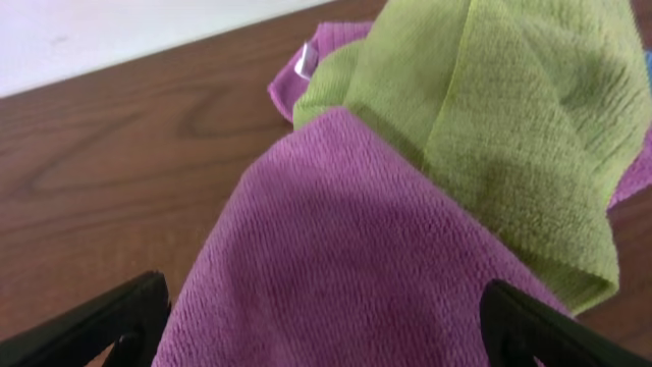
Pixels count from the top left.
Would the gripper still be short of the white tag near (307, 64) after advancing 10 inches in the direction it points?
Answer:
No
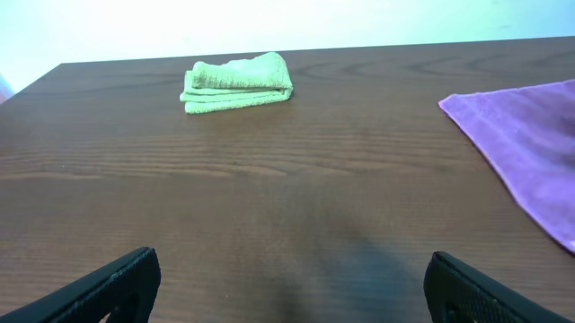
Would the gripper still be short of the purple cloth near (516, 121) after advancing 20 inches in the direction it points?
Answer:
No
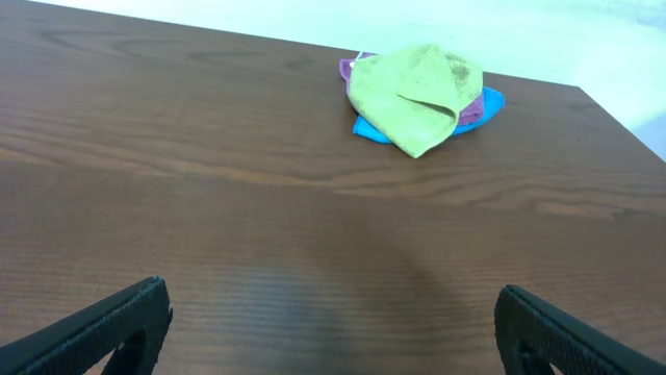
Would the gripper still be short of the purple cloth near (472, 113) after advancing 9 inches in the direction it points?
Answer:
Yes
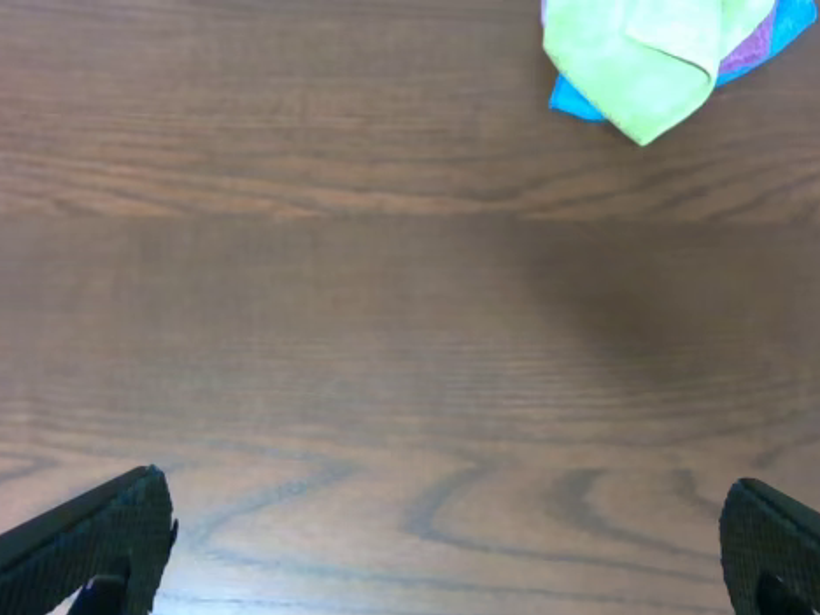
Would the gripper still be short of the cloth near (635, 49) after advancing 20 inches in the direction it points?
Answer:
No
